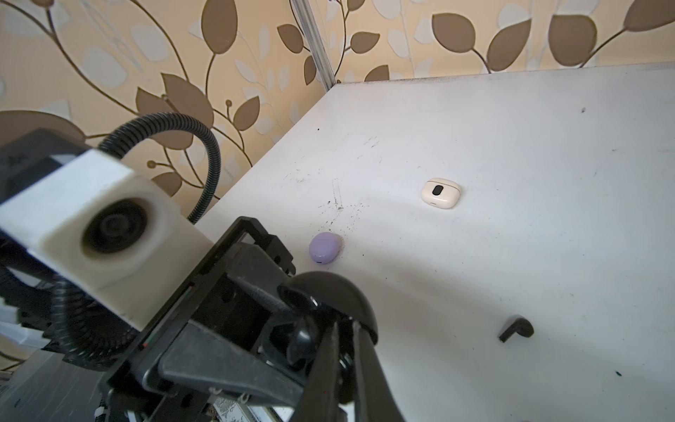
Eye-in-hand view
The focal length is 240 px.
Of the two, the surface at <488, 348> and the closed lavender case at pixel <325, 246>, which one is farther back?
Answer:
the closed lavender case at pixel <325, 246>
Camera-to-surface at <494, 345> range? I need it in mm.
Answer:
240 millimeters
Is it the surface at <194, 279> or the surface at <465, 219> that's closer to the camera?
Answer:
the surface at <194, 279>
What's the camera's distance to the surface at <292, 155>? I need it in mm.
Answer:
614 millimeters
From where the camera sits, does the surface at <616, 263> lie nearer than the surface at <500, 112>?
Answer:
yep
